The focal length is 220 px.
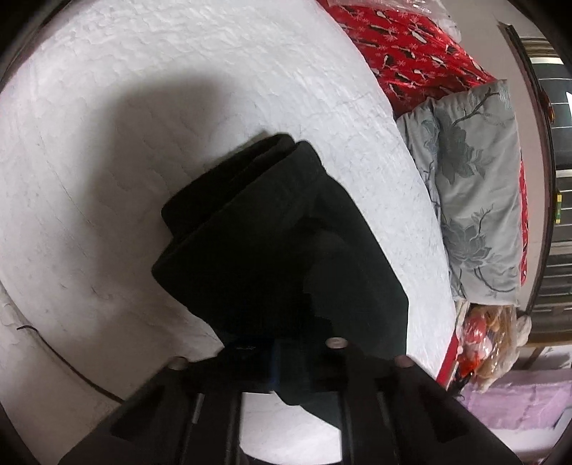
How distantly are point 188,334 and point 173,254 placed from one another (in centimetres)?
5.3

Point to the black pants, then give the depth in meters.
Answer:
(271, 243), 0.140 meters

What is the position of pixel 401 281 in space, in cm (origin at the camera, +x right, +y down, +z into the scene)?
(16.1, 5.3, 28.5)

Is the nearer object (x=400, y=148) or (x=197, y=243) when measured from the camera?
(x=197, y=243)

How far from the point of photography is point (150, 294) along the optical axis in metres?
0.110

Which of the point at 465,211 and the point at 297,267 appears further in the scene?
the point at 465,211

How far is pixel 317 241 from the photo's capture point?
161 millimetres

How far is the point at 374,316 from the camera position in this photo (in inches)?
8.44

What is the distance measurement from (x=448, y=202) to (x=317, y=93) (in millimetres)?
415

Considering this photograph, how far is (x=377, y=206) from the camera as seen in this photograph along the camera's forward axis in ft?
0.808

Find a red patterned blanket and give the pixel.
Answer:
[411, 53]

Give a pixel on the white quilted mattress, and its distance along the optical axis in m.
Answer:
(221, 71), 0.133 m

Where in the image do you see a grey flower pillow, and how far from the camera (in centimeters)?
[475,186], 32.7 centimeters

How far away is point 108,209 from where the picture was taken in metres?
0.095

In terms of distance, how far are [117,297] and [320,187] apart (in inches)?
6.31

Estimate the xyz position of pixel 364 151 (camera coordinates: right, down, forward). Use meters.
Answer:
(0.091, -0.111, 0.240)

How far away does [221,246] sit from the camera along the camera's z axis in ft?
0.402

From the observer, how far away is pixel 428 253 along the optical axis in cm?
37.5

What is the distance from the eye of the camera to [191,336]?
124mm

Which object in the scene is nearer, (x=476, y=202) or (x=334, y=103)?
(x=334, y=103)

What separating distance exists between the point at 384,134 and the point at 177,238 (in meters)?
0.312
